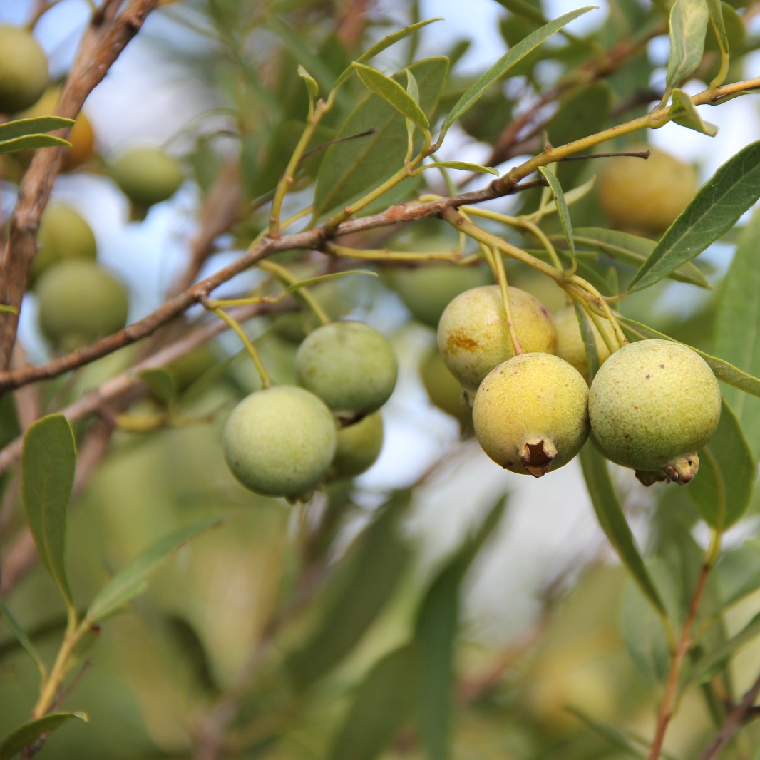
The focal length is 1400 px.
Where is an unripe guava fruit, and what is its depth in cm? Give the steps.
Position in the image: (654, 410)
Edge pixels: (648, 340), (661, 480)
Span in pixels = √((661 − 648)² + (480 − 340)²) = 141 px
Physical span ≈ 2.4 cm
Distance = focal length × physical span ÷ span in pixels = 1400 × 2.4 ÷ 141 = 23.8 cm
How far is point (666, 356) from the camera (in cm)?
24.5
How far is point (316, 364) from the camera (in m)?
0.30
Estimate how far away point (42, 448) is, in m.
0.29
